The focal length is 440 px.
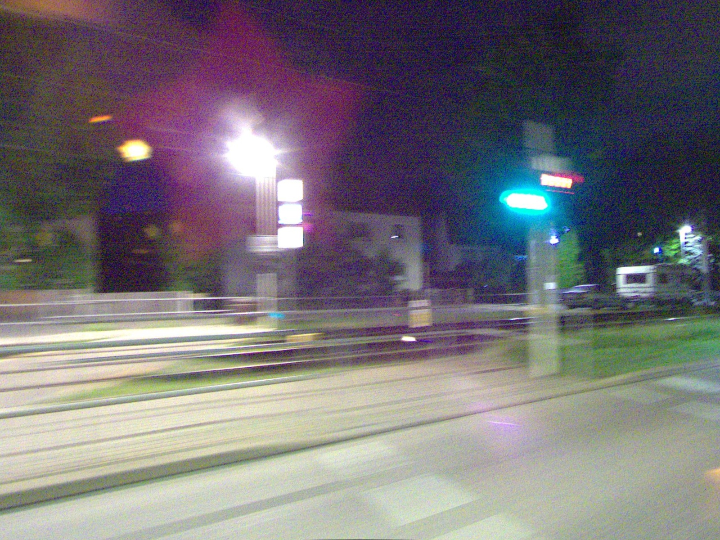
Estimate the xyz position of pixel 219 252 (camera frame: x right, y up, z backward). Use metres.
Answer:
(-7.03, 0.83, -22.29)

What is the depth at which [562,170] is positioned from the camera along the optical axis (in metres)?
6.37

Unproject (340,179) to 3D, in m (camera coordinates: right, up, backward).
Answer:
(-1.51, 6.93, -35.41)

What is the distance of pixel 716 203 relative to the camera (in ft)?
112

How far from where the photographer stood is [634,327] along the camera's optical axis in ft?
33.7

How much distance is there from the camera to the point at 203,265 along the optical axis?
2121 cm

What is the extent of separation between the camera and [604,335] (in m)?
9.65

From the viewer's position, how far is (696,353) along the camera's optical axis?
784 centimetres

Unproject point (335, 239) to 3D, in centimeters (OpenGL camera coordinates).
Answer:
(-147, 174, -2624)

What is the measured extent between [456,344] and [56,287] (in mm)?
15899

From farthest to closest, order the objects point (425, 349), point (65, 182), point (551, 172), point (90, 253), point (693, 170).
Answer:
point (693, 170) > point (90, 253) > point (65, 182) > point (425, 349) > point (551, 172)

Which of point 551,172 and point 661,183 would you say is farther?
point 661,183

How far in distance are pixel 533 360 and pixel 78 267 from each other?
19.0 meters

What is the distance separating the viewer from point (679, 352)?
759 centimetres

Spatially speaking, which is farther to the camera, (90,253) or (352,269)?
(352,269)

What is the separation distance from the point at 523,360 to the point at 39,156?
16.0m

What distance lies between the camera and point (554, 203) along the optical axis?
646 cm

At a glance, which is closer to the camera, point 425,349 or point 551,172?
point 551,172

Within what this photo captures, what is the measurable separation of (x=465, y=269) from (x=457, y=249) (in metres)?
2.70

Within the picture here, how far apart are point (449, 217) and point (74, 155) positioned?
32311 millimetres

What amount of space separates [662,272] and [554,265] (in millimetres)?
8811

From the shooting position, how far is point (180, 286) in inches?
796

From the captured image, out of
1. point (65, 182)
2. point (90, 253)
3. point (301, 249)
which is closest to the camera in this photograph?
point (65, 182)
